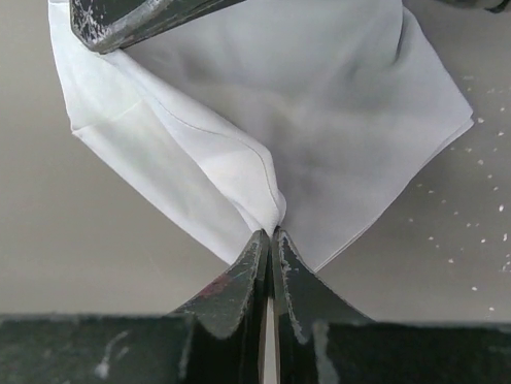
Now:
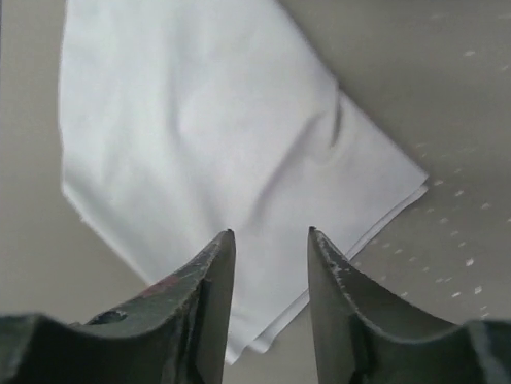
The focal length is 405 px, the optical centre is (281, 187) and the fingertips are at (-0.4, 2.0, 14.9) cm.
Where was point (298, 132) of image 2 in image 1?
[362, 42]
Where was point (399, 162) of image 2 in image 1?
[451, 90]
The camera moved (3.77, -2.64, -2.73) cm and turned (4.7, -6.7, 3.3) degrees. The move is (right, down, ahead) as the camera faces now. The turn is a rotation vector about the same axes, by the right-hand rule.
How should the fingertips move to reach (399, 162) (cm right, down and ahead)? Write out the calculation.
Match in image 1: (451, 90)
Lens distortion: small
Corrected for the turn = (451, 90) rotated by (-4.7, 6.7, -3.3) degrees = (501, 109)
Parallax in x = 501 - 399 = 102 px
Pixels from centre = 501 - 281 = 220 px
Depth = (focal length * move right - pixels from centre * move ahead) / parallax = (405 * 3.77 - 220 * (-2.73)) / 102 = (1526.85 - (-600.6)) / 102 = 2127.45 / 102 = 20.9 cm
Right of the camera = (x - centre x) * depth / focal length = (399 - 281) * 20.9 / 405 = 6.1 cm
Down from the camera = (y - centre y) * depth / focal length = (162 - 187) * 20.9 / 405 = -1.3 cm
Offset = (right, down, depth) - fingertips = (6.1, -1.3, 20.9) - (-0.4, 2.0, 14.9) = (6.5, -3.3, 6.0) cm
Would closing now pinch that exact spot? no
